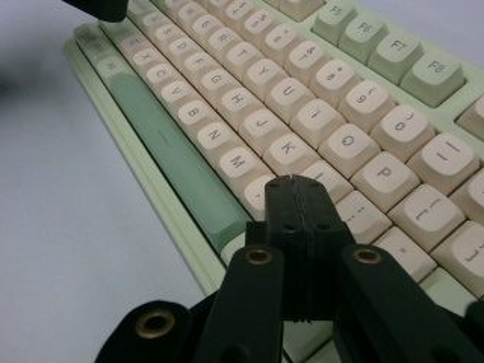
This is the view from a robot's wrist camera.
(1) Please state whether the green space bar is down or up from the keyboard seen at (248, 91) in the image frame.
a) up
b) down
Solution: b
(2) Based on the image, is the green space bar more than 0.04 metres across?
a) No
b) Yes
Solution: a
